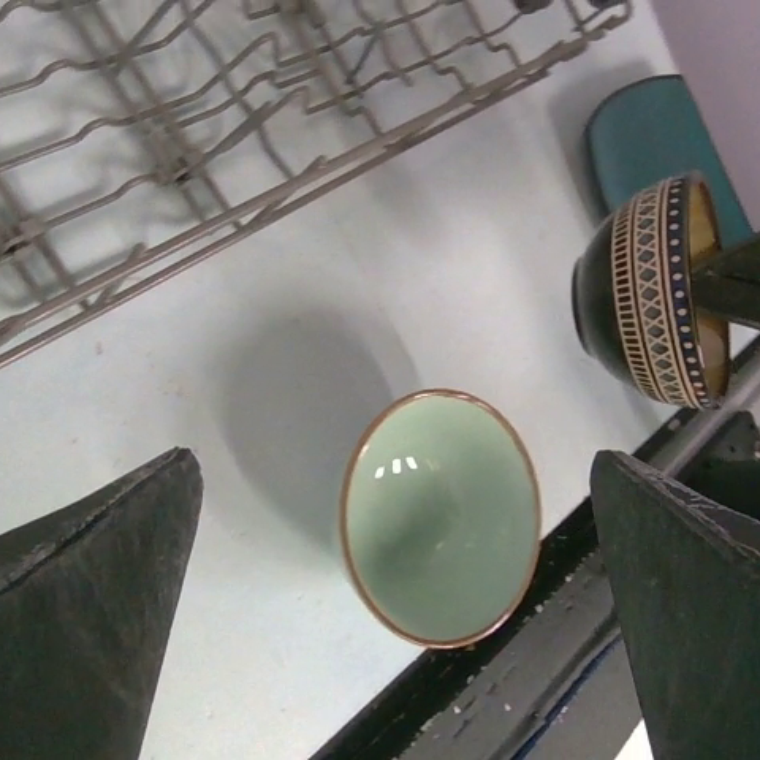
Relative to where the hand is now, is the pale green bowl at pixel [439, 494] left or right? Right
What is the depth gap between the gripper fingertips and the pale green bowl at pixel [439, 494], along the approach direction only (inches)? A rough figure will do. 4 inches
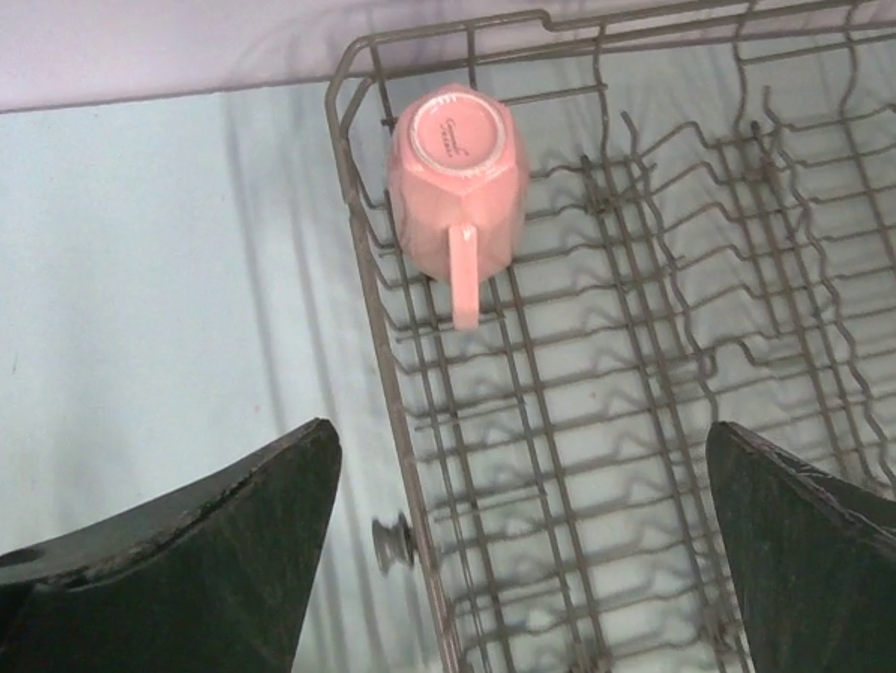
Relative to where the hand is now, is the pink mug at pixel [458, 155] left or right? Left
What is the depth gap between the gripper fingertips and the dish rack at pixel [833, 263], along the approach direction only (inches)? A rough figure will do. 10 inches
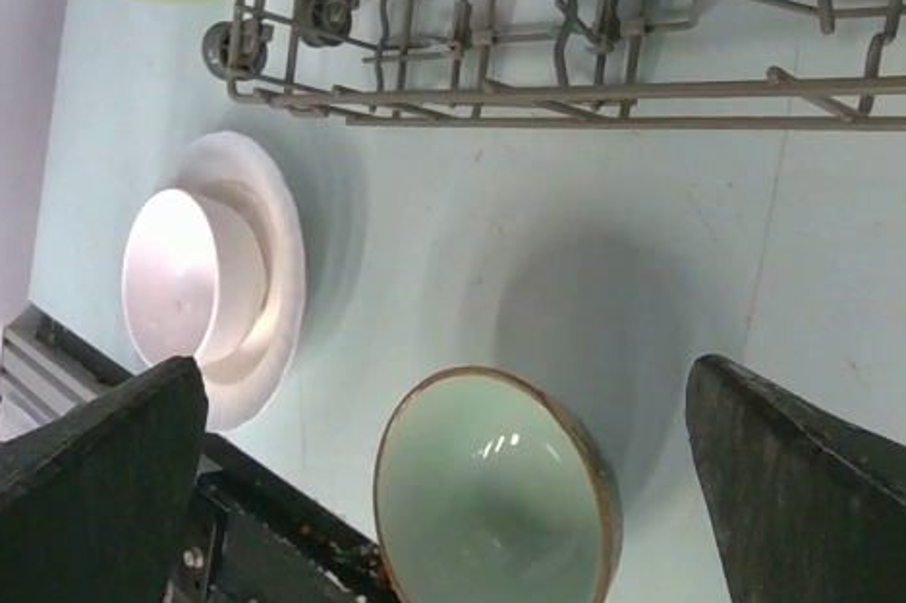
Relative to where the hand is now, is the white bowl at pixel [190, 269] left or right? Left
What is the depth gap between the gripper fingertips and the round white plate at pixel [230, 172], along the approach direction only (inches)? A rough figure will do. 11 inches
